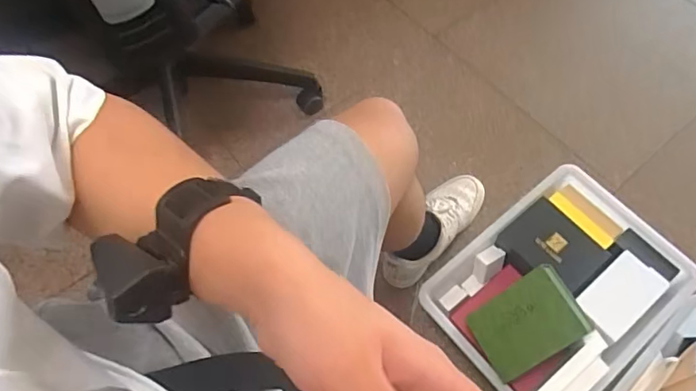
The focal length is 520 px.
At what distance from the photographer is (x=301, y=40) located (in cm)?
151.8

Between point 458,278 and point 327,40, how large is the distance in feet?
2.709

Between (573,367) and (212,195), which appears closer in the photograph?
(212,195)

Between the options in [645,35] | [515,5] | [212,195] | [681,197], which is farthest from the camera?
[515,5]

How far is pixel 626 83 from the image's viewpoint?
1290 millimetres

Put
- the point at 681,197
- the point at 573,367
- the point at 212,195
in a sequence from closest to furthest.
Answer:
the point at 212,195
the point at 573,367
the point at 681,197

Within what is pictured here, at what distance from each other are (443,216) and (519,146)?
0.340m

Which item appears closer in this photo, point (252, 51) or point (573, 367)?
point (573, 367)

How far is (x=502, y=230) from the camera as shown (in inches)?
38.91

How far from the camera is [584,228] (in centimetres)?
97.5

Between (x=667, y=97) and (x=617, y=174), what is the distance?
29.4 centimetres

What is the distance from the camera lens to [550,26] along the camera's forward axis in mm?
1439

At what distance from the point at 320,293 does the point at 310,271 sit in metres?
0.018

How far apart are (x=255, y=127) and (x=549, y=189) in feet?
2.390

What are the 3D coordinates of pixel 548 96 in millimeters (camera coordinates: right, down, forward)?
(520, -257, 1300)

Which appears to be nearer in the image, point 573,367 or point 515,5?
point 573,367

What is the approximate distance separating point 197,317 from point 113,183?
0.522 ft

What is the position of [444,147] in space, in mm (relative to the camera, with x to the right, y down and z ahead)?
(238, -117, 1251)

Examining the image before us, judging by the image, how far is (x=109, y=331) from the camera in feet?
1.469

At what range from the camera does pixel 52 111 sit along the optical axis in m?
0.357

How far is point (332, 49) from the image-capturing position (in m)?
1.505

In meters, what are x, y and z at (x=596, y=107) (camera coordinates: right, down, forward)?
(0.629, -0.224, 1.264)

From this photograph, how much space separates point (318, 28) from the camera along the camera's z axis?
59.53 inches
